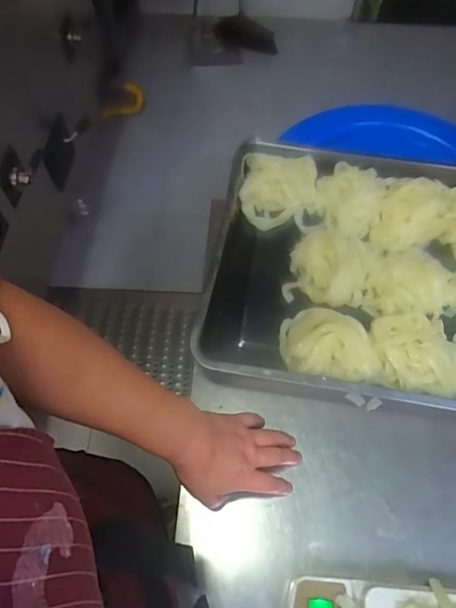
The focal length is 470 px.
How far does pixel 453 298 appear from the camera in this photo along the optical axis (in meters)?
0.630

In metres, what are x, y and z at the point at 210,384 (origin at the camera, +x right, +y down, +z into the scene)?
(-0.023, 0.102, 0.588)

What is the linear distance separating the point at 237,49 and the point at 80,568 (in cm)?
209.8

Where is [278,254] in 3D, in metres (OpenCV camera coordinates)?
(0.074, -0.073, 0.680)

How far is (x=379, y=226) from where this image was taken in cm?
67.6

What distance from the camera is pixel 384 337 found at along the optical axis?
56.7 centimetres

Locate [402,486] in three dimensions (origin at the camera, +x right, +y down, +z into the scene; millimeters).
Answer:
(198, 207, 533)

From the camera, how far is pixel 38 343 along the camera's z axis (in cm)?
35.0

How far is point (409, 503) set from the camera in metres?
0.523

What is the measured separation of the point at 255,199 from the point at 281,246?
0.269 ft

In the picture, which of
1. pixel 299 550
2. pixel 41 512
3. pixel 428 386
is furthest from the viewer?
pixel 428 386

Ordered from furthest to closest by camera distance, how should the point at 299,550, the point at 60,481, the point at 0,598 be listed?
the point at 299,550
the point at 60,481
the point at 0,598

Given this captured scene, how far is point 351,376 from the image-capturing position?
567 millimetres

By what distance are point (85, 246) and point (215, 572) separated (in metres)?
1.140

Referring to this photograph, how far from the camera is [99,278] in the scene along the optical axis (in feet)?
4.831

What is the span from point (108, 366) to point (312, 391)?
29.3 cm

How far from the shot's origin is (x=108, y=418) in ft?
1.285

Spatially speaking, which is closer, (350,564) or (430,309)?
(350,564)

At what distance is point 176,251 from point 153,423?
1124 mm

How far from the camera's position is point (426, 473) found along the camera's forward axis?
1.764ft

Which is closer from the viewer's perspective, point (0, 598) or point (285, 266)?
point (0, 598)

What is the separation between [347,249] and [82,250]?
40.37 inches

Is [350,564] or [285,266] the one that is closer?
[350,564]
